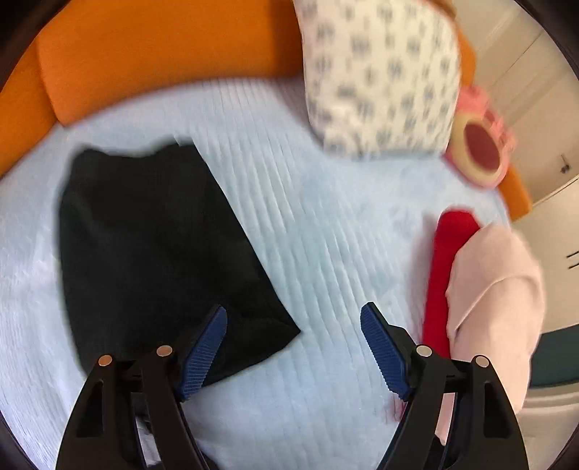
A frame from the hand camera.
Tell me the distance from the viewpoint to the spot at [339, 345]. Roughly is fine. around 26 cm
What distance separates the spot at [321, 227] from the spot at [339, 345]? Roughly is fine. around 16 cm
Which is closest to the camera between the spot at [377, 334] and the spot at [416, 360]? the spot at [416, 360]
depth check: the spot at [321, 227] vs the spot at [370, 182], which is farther the spot at [370, 182]
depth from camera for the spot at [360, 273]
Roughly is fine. around 30 cm
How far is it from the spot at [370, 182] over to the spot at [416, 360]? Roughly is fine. around 33 cm
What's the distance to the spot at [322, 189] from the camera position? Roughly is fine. around 32 cm
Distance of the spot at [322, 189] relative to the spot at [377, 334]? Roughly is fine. around 26 cm
